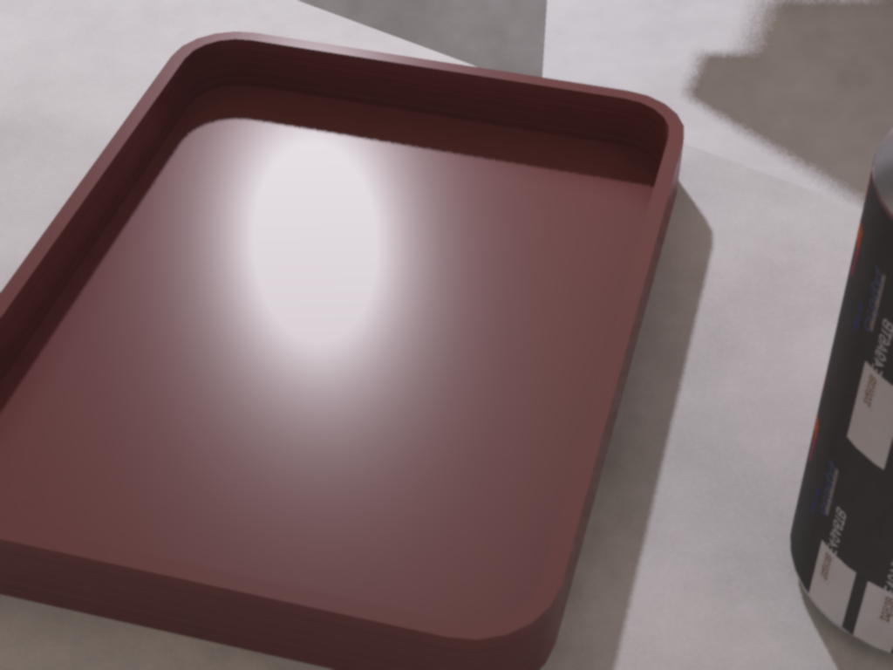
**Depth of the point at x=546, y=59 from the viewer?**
I'd say 92.7 centimetres.

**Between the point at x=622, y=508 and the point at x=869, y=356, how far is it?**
approx 9.9 centimetres

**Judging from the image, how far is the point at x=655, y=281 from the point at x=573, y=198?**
It comes to 4.3 centimetres.

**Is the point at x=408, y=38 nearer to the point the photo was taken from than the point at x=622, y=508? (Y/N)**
N

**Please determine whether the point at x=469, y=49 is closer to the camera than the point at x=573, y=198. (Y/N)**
N

